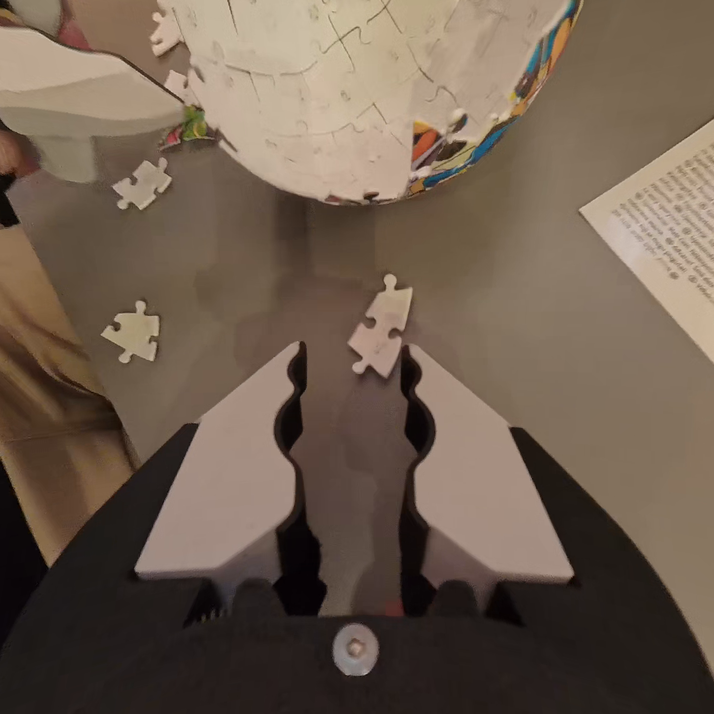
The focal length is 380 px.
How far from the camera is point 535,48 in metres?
0.108

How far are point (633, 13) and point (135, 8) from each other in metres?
0.291

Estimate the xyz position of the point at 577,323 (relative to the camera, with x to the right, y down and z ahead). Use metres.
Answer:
(0.086, -0.012, 0.153)

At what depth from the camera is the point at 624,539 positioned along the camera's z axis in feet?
0.215

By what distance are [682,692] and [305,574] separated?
144mm

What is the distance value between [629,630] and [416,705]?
0.112ft

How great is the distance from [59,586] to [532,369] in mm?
155

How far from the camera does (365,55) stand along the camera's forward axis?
0.505 feet

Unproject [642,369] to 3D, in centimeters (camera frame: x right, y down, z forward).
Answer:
(10.6, 0.6, 14.3)

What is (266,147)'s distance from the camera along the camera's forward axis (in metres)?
0.144

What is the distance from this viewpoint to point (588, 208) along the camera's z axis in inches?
6.32

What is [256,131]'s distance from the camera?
145 mm

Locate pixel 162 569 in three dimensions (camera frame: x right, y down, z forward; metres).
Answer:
(-0.031, 0.035, 0.060)

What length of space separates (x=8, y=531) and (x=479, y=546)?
245 mm

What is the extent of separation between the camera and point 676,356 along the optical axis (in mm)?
141

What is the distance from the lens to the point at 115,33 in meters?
0.272

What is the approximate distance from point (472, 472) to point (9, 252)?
36.5cm

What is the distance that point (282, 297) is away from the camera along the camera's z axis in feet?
0.641
